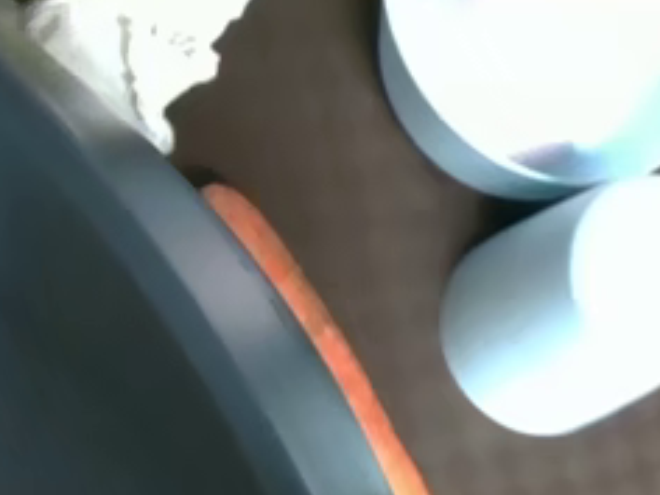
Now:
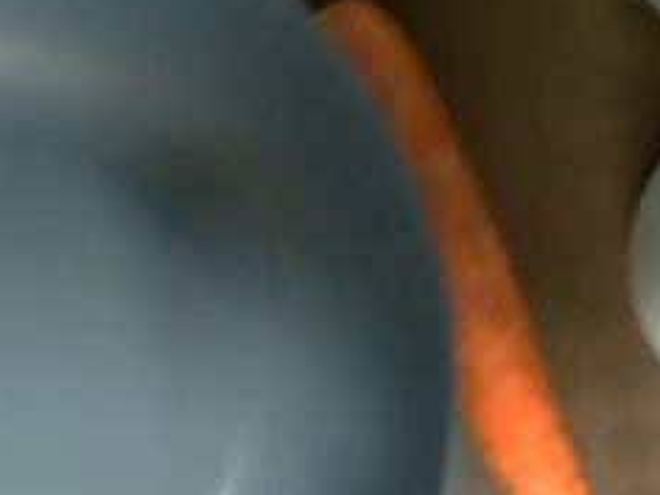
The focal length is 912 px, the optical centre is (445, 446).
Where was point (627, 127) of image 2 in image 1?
[429, 249]
